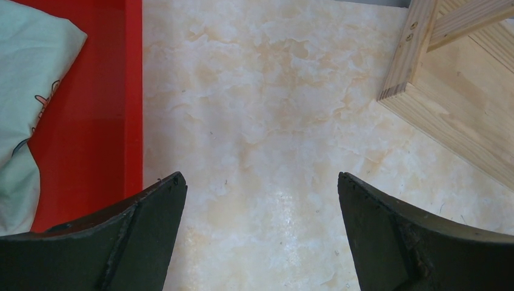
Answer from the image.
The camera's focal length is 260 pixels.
Query: Which way is the pale green cloth located at (42, 39) from the fingertips, left or right, and how far in inches?
Result: left by 8.1
Query: How far is the pale green cloth located at (42, 39) in front of your fingers, counting only the direction they point in inches? Number only.
Result: 5.9
